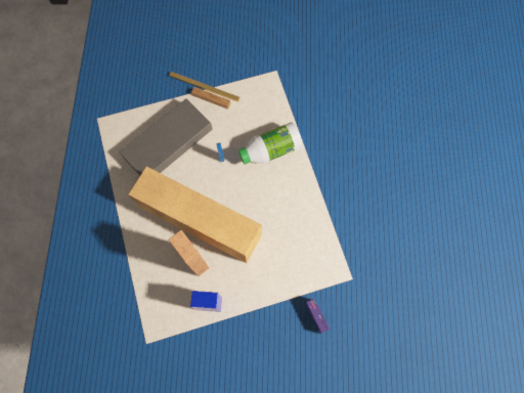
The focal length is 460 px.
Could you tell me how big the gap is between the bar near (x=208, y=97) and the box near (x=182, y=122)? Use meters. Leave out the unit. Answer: 0.022
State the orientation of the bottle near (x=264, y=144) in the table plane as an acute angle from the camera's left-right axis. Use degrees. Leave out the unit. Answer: 24
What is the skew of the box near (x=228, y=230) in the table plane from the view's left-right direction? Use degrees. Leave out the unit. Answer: 28
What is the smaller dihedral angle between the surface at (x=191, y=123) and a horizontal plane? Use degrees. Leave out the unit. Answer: 0
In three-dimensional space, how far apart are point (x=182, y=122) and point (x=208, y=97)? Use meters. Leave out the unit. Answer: 0.077
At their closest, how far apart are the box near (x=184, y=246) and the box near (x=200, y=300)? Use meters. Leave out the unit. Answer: 0.033
